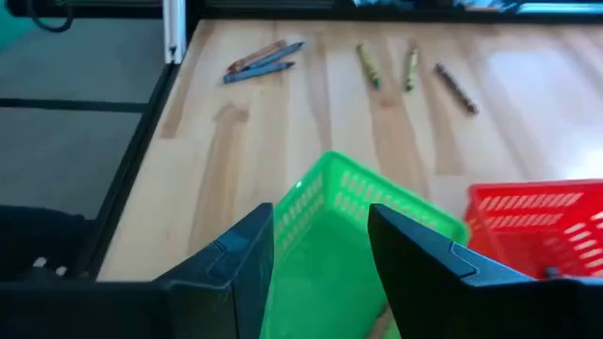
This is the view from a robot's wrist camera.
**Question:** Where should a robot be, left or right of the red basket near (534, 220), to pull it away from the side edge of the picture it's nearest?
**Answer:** left

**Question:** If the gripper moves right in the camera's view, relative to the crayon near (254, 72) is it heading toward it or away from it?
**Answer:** away from it

